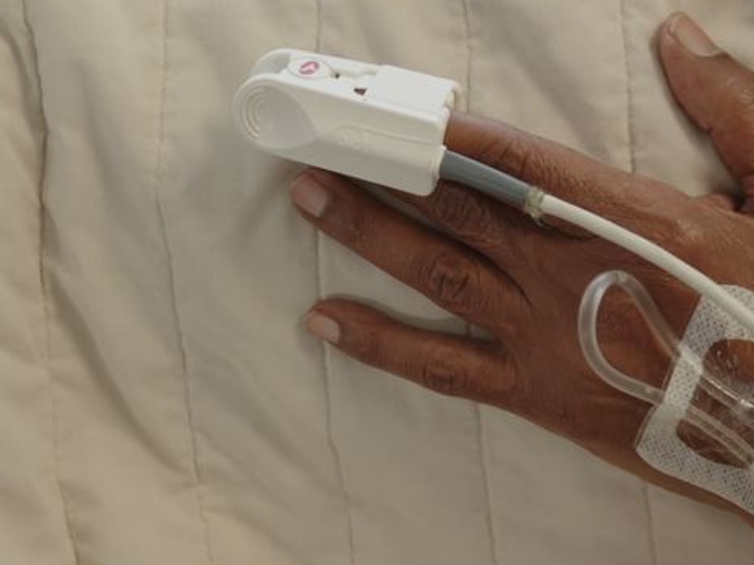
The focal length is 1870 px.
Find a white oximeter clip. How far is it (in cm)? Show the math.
Location: (349, 116)
Endpoints: (237, 91), (441, 137)
Size in the image = sqrt((441 - 237)^2 + (137 - 91)^2) = 209 px
Physical size ≈ 5.8 cm
Distance = focal length * physical size / size in the image = 1870 * 5.8 / 209 = 51.9 cm
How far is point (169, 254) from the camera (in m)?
0.57
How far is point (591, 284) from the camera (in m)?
0.52
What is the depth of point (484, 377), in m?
0.55
